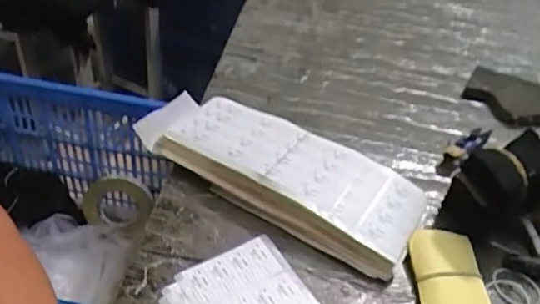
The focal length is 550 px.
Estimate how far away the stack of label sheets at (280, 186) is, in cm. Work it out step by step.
Edge pixels: (147, 115), (407, 251)
Physical size ~ 30.0 cm
Size in the image = sqrt((407 - 147)**2 + (251 - 115)**2) = 293 px
Depth = focal length * physical size / size in the image = 550 * 30.0 / 293 = 56.3 cm
